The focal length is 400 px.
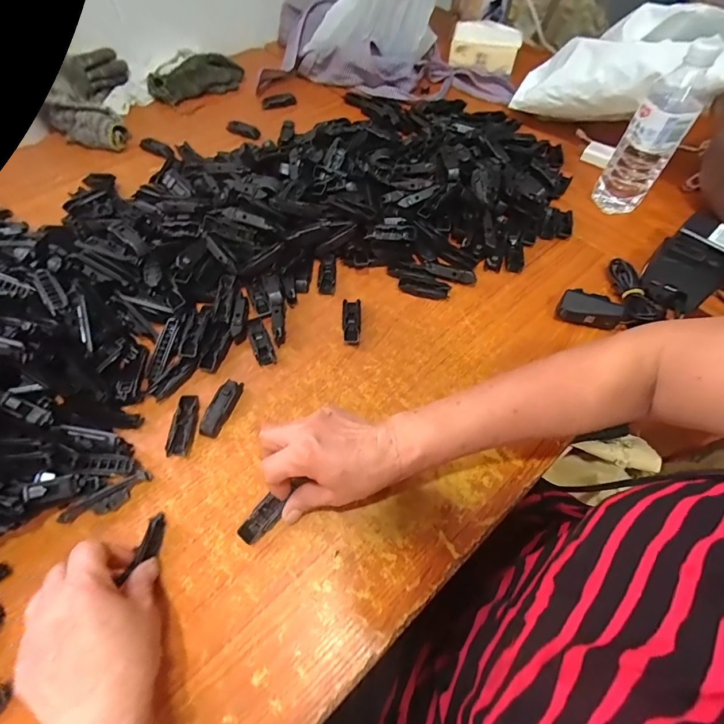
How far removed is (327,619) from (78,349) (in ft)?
1.17

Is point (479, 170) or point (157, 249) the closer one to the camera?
point (157, 249)

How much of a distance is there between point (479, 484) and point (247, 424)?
24.9cm

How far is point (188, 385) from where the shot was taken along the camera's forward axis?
18.25 inches

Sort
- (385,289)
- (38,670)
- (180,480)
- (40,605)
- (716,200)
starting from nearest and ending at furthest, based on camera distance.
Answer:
1. (38,670)
2. (40,605)
3. (180,480)
4. (385,289)
5. (716,200)

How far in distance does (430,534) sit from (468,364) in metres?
0.20

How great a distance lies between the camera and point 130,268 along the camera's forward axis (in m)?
0.50

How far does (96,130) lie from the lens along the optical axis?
66.0 cm

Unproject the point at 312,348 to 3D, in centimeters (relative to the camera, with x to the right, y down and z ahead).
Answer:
(-6.0, -1.6, 48.6)

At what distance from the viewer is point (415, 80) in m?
0.78

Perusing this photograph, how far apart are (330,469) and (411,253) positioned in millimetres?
341

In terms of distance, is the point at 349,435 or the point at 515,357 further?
the point at 515,357

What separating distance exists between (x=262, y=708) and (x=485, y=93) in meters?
0.99

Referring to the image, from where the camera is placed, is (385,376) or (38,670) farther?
(385,376)

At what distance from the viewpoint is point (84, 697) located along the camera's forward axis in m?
0.24

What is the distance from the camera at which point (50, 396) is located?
42.6 centimetres

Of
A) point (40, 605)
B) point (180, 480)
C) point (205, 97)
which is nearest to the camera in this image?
point (40, 605)

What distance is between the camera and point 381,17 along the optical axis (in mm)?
721

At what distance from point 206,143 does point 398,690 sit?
82.7cm

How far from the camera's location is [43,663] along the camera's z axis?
0.832 feet

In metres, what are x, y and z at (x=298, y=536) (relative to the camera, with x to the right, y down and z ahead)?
(-0.059, 0.162, 0.374)

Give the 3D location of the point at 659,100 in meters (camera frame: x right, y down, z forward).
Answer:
(0.382, -0.336, 0.518)

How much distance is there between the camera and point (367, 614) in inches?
13.48
